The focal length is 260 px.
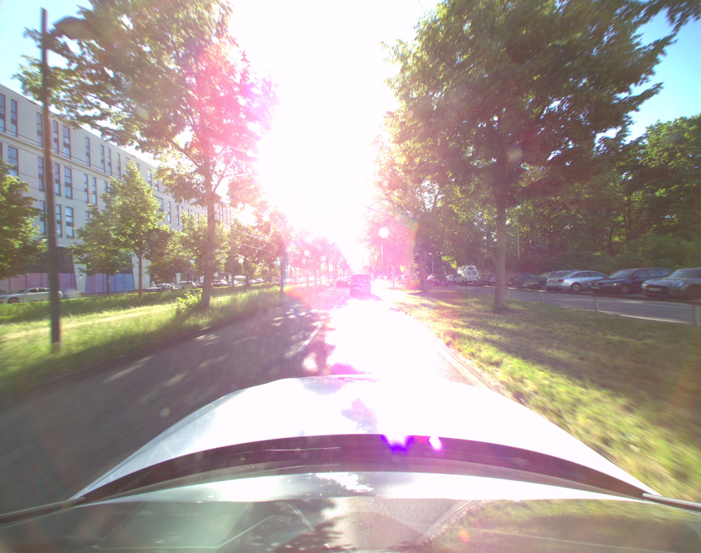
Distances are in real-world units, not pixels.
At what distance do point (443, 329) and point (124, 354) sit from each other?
22.4 feet

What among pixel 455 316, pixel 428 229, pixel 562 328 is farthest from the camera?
pixel 428 229

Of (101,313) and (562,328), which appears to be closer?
(562,328)

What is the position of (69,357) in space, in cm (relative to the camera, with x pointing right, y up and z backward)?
(-478, -136, -439)

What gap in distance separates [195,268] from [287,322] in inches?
1965

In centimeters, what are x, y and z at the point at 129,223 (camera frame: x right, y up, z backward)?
(-1563, 348, -1815)

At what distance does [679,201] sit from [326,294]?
5023cm

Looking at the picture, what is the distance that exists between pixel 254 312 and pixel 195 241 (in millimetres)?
20612

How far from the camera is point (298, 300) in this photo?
682 inches

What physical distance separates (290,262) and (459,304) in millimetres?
56854

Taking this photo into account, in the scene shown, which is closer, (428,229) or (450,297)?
(450,297)

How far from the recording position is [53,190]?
4911 mm

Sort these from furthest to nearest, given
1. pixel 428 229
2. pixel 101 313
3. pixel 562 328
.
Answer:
pixel 428 229 > pixel 101 313 > pixel 562 328

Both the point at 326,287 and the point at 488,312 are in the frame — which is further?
the point at 326,287

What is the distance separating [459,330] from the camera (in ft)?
21.2

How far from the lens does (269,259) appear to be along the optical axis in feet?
162

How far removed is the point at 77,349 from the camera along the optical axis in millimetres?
4732

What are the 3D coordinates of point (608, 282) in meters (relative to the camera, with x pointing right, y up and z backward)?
(14.84, -0.41, -15.36)

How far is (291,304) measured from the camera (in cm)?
1485

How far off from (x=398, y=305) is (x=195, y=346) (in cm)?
925

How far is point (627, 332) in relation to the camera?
5656mm

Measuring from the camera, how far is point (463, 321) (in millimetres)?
7740

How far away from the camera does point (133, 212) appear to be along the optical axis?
17.7 metres
